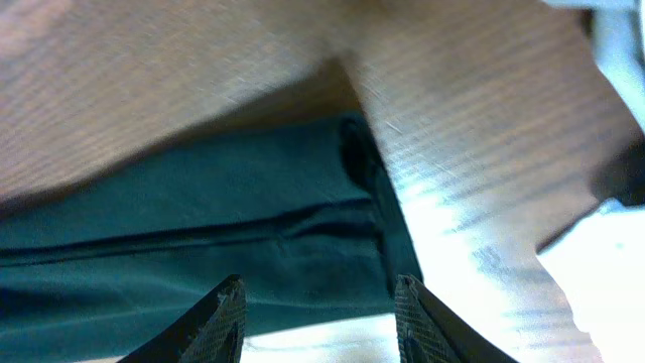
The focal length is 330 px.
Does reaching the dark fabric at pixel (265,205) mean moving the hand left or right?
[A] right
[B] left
[B]

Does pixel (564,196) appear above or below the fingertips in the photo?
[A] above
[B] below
[A]

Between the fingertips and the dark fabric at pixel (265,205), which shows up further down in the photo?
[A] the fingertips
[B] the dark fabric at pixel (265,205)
[A]

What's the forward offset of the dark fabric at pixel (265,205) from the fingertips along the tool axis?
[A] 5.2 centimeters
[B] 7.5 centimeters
[B]

